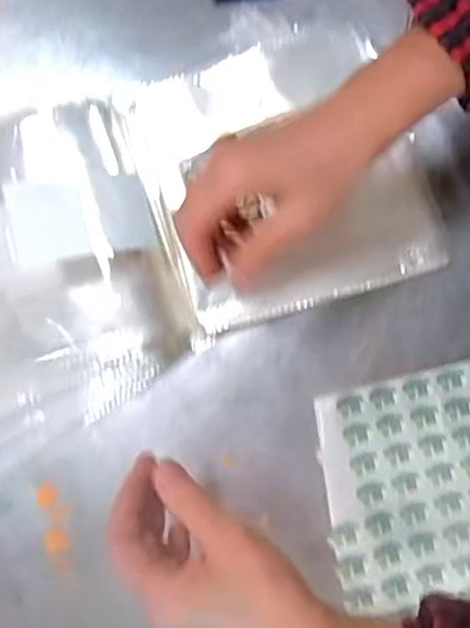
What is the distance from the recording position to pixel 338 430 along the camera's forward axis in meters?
0.51

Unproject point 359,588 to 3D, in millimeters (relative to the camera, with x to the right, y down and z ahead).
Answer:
(87, 187, 494)

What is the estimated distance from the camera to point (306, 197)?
37.1 centimetres

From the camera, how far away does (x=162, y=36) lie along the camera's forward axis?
22.32 inches

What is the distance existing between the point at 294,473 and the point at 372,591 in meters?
0.10

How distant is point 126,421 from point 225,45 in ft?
1.03

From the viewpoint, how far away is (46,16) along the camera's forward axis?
1.912 feet

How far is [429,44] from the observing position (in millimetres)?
351

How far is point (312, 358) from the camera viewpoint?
0.54 metres

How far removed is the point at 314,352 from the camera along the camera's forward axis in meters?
0.54

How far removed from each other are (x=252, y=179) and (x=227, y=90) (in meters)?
0.20

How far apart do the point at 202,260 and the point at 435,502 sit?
0.843 feet

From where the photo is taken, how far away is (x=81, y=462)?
1.769 feet

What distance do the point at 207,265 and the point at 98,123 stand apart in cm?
18.7

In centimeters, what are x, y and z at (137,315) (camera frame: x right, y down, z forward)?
(-7.3, -0.1, 52.3)

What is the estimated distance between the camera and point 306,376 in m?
0.54

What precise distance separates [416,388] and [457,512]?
0.09 meters

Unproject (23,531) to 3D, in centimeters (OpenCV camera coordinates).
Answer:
(-15.7, 15.9, 53.9)
